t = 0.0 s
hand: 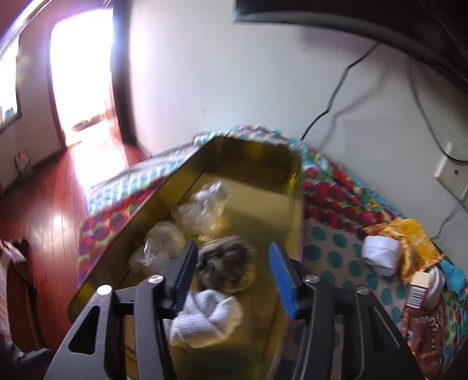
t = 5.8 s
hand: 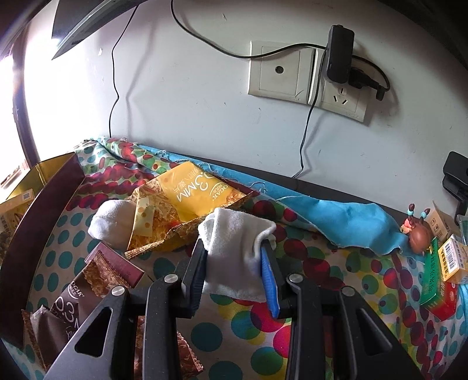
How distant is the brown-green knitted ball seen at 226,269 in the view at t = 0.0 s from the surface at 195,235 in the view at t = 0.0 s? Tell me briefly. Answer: Roughly 0.075 m.
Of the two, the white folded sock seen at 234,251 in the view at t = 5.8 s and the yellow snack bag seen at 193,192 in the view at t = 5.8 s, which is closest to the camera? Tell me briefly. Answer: The white folded sock is the nearer one.
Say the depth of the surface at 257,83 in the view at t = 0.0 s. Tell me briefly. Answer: About 0.422 m from the camera.
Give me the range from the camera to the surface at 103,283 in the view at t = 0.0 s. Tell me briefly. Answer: 0.119 m.
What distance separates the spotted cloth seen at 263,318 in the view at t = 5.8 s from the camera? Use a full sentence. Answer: The camera is 0.119 m from the spotted cloth seen at 263,318 in the view at t = 5.8 s.
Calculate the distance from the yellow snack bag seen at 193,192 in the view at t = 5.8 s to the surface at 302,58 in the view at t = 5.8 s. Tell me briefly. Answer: Around 0.216 m, point to point.
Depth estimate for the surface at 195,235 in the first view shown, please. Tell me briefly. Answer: It's roughly 0.195 m from the lens.
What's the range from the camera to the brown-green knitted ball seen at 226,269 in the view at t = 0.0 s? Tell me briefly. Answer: Close to 0.132 m.
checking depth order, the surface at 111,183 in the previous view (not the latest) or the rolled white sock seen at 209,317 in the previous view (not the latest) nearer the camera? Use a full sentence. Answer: The nearer one is the rolled white sock seen at 209,317 in the previous view (not the latest).
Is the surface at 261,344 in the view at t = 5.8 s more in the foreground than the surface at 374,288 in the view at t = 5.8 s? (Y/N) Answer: Y
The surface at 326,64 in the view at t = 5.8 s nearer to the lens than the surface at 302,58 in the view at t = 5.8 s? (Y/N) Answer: Y
